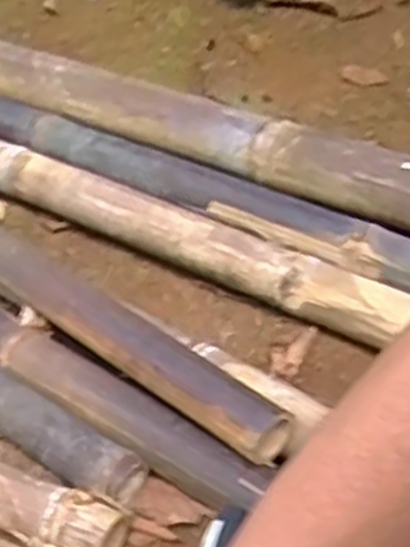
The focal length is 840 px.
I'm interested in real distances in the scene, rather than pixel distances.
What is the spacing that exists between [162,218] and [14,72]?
1.317ft

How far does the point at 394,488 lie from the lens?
1.102 feet

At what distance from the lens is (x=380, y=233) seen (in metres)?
1.035

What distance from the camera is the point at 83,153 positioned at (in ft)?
3.936

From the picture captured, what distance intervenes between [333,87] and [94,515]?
85.2 cm

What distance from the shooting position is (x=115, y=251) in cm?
115.7

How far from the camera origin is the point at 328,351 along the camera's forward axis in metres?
1.010

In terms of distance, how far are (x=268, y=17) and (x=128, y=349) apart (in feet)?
2.656

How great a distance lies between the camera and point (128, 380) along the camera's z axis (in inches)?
36.03

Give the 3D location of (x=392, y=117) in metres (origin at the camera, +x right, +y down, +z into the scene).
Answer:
(0.273, -0.223, 1.290)

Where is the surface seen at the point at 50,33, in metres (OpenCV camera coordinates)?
(-0.277, -0.420, 1.570)

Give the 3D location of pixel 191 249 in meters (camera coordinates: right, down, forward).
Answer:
(-0.017, -0.027, 1.066)

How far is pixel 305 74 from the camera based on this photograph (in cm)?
141.8

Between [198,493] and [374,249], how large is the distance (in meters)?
0.372

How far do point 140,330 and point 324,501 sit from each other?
1.822 feet

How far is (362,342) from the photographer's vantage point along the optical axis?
0.980m

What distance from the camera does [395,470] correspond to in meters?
0.335
